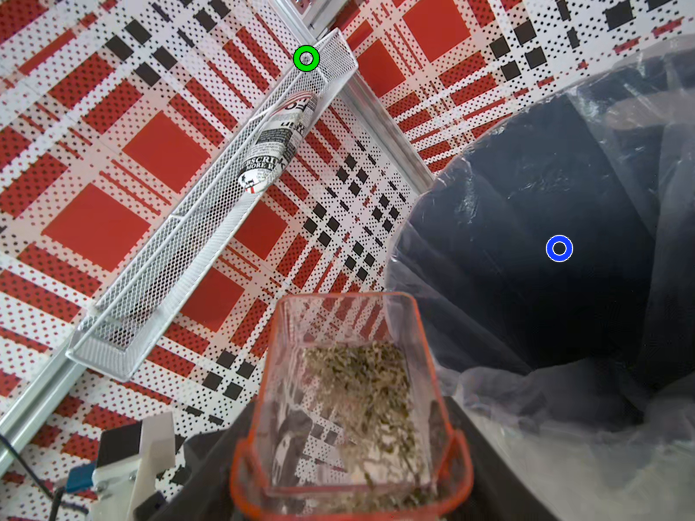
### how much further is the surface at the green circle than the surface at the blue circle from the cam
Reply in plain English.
In this image, the surface at the green circle is behind the surface at the blue circle by roughly 15.9 cm.

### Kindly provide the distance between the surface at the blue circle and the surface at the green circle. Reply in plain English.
Between the surface at the blue circle and the surface at the green circle, the distance is 40.8 cm.

